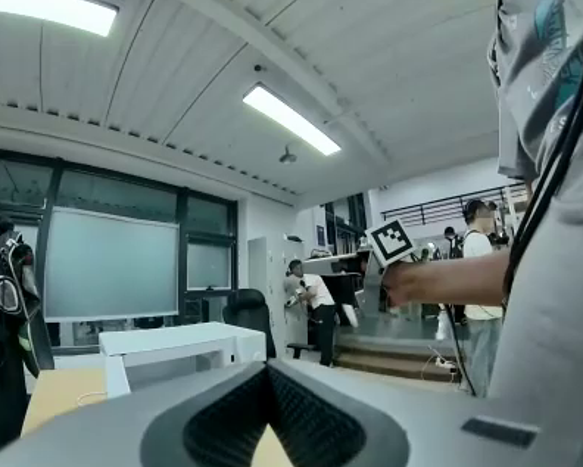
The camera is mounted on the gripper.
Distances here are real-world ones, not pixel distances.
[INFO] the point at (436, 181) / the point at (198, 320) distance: 736.0cm
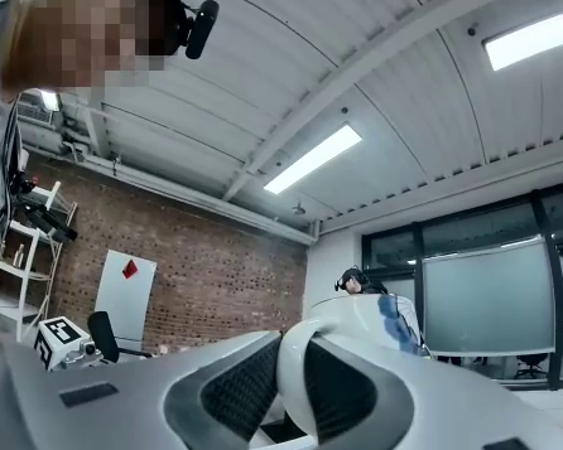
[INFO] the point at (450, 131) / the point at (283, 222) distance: 315.5cm
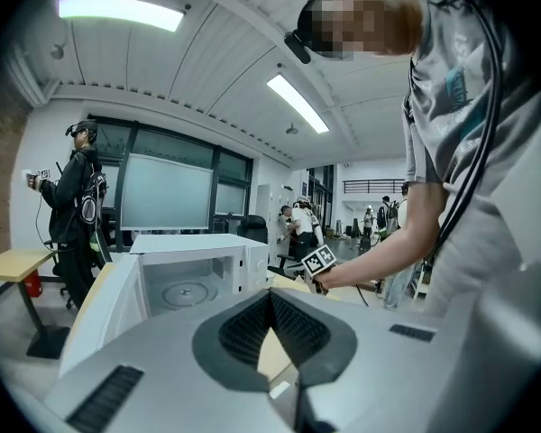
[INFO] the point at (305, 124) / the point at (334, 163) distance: 142.9cm
